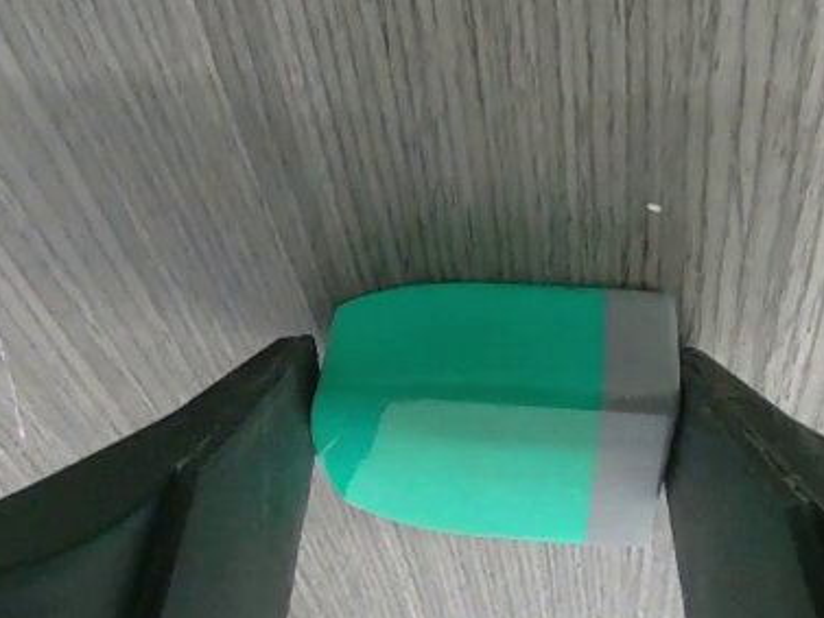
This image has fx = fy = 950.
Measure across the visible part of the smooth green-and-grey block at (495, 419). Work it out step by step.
Actual size ≈ 3.9 cm
Opposite edges: (489, 538), (502, 285)
Size in the image = sqrt((502 - 489)^2 + (538 - 285)^2) = 253 px
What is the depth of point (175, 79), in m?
0.118
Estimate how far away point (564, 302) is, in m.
0.135
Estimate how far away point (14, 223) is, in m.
0.140
